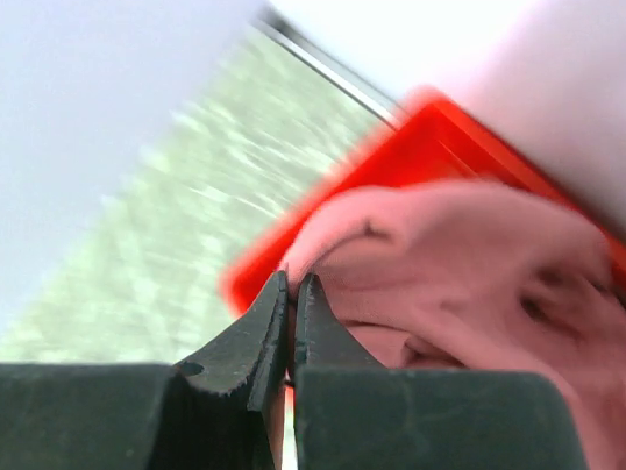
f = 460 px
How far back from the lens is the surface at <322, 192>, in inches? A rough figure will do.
About 18 in

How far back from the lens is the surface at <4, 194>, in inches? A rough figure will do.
About 22 in

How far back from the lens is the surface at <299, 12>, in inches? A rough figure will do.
About 22 in

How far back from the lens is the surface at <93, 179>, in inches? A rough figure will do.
About 25 in

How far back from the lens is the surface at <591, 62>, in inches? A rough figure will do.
About 9 in

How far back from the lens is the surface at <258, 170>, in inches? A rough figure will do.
About 23 in

